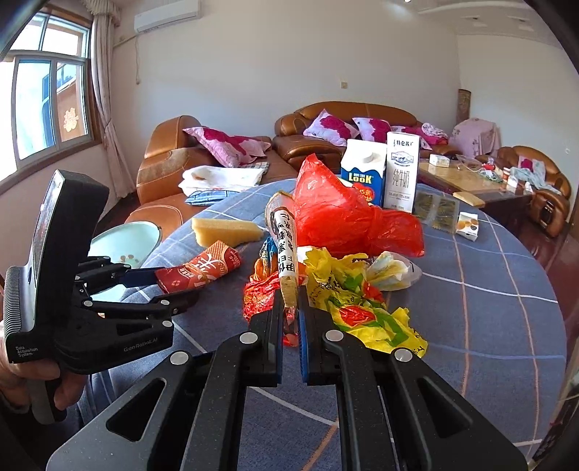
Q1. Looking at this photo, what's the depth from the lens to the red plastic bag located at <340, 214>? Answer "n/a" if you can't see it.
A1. 195 mm.

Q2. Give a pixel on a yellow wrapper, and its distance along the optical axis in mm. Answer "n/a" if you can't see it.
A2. <362, 304>, 156 mm

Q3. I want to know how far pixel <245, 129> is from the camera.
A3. 2419 mm.

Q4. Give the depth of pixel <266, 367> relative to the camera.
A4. 65 mm.

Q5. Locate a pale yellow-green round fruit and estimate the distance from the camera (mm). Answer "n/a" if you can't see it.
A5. n/a

